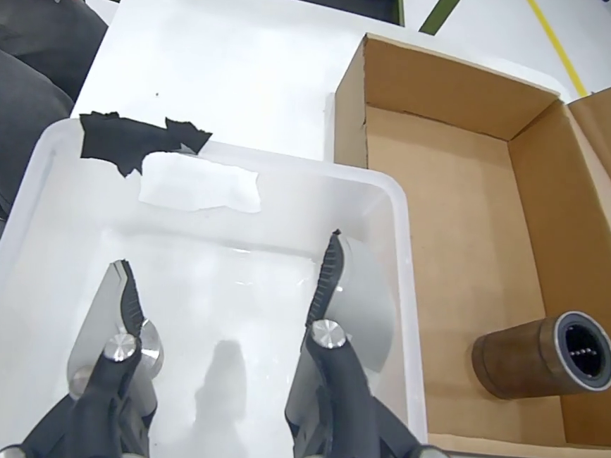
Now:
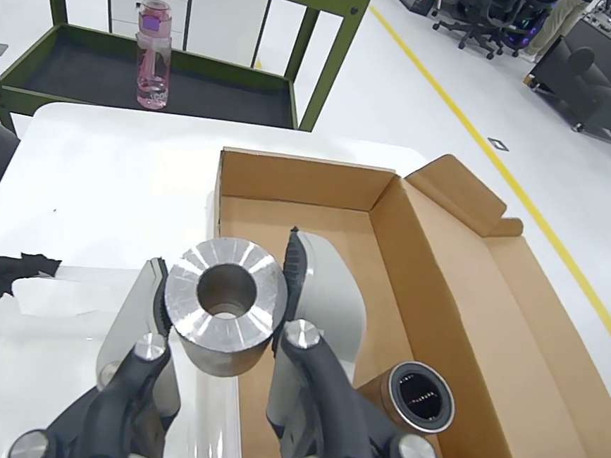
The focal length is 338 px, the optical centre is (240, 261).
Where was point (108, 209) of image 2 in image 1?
[215, 99]
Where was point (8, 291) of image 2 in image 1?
[137, 167]
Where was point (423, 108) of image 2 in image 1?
[524, 44]
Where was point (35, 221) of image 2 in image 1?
[137, 103]
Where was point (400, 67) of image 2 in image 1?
out of view
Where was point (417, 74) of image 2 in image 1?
[523, 3]
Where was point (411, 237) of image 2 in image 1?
[568, 176]
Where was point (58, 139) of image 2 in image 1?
[157, 13]
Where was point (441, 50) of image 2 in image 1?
out of view
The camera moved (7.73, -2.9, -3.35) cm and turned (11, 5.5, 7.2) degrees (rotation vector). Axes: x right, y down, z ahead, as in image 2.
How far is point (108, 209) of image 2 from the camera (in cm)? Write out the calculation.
In image 1: (215, 99)
Lens distortion: small
Without the rotation = (215, 99) rotated by (-11, -5.5, -7.2) degrees = (170, 177)
Shift in x = 170 - 108 = 62 px
Pixels from centre = 170 - 240 = -70 px
Depth = (focal length * move right - pixels from centre * move ahead) / shift = (338 * 7.73 - (-70) * (-3.35)) / 62 = (2612.74 - 234.5) / 62 = 2378.24 / 62 = 38.4 cm
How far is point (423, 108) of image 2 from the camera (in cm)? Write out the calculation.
In image 1: (524, 44)
Lens distortion: too large to triangulate
Depth by eye ≈ 204.1 cm
